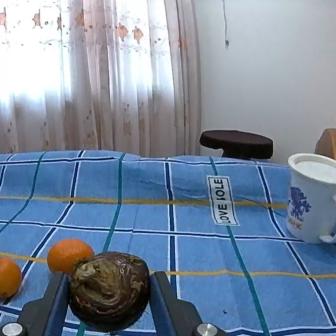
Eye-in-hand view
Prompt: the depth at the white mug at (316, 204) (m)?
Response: 0.298 m

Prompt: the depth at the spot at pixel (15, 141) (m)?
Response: 1.167 m

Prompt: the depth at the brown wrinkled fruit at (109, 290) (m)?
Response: 0.100 m

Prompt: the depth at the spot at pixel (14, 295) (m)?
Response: 0.196 m

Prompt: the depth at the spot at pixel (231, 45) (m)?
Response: 2.326 m

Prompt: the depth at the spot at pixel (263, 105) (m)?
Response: 2.324 m

